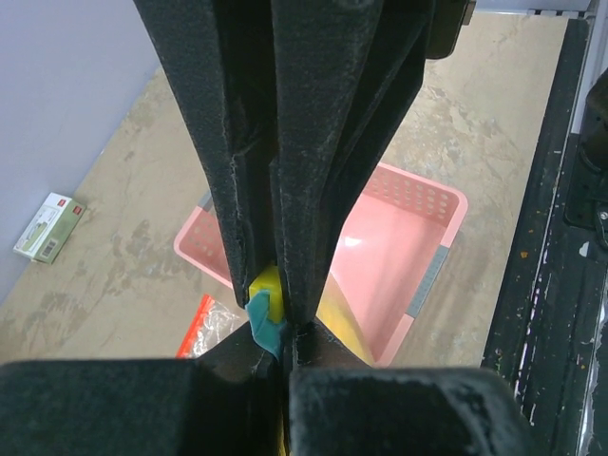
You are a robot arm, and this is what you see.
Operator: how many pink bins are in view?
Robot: One
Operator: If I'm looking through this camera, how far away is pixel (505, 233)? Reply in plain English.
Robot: About 44.8 centimeters from the camera.
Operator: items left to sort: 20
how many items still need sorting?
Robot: There are 20 items left to sort.
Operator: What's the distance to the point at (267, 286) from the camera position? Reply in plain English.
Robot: Roughly 9.2 centimeters from the viewpoint.
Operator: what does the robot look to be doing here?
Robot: It seems to be handling a yellow and teal item near a bin, possibly to put it in or take it out.
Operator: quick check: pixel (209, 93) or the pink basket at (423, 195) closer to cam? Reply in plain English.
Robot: Pixel (209, 93) sits closer.
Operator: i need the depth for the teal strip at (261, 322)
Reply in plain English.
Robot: About 9.1 centimeters from the camera.
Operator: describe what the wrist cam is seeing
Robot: Black gripper fingers point down over a beige mottled surface, with something yellow and teal at their tips. Behind them is a pink plastic bin, with a clear red-edged packet near it and a small green and white box off to the left. A black rail-like structure runs along the right side.
